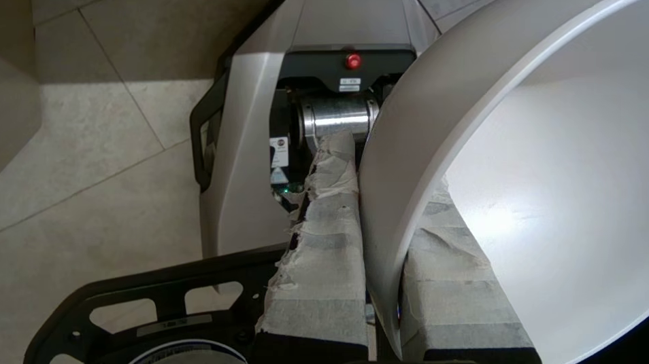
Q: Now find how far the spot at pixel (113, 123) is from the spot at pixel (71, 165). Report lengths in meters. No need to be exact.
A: approximately 0.13 meters
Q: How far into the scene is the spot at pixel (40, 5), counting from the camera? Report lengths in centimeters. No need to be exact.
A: approximately 82 centimeters
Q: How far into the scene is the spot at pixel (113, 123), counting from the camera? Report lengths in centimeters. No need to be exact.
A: approximately 94 centimeters
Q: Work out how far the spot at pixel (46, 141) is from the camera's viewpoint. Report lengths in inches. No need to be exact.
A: approximately 36 inches
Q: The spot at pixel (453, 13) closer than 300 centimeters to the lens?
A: yep
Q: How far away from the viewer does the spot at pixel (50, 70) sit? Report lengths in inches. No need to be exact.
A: approximately 34 inches
